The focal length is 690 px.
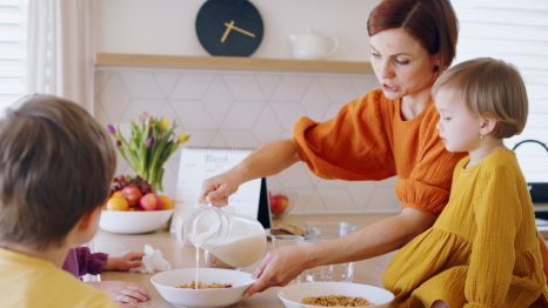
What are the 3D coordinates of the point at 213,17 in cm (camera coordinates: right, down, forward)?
(-27, -61, 306)

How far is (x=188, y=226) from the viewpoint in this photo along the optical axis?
1.51 meters

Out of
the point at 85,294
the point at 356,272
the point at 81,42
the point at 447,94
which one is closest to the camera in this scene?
the point at 85,294

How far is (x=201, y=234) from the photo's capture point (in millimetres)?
1539

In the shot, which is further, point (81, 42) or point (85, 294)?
point (81, 42)

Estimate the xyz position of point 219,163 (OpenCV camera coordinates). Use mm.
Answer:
(-207, 38, 2609)

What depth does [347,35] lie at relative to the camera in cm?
326

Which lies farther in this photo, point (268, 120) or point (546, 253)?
point (268, 120)

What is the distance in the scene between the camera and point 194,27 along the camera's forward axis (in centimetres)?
307

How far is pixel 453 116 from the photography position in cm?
139

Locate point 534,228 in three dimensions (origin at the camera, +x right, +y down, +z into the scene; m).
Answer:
(0.51, 0.15, 1.36)

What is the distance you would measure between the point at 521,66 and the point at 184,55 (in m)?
1.79

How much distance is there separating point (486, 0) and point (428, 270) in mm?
2471

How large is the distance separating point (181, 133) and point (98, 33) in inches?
22.3

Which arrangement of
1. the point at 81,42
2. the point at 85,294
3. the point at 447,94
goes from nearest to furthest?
the point at 85,294 < the point at 447,94 < the point at 81,42

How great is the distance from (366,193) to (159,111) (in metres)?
1.06

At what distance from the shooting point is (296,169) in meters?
3.21

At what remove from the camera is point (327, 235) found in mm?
1753

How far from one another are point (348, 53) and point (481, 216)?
81.7 inches

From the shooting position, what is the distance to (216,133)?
312 cm

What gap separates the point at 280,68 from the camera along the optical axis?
2990 millimetres

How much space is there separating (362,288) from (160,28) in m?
1.97

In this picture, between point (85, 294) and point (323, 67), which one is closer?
point (85, 294)
